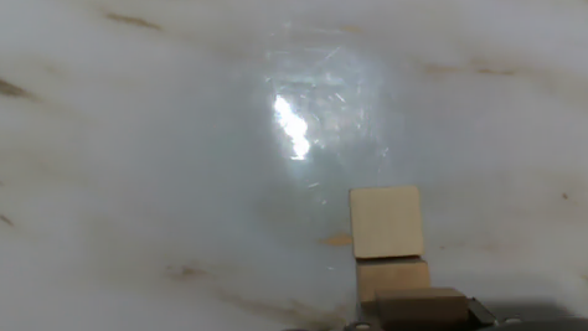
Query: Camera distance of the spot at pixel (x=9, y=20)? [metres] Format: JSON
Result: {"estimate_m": 0.287}
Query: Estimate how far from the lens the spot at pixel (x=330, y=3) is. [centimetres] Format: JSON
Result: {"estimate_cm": 27.2}
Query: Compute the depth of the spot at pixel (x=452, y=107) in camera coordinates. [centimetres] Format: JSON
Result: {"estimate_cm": 26.2}
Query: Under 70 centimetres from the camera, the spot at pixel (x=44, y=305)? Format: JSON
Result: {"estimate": true}
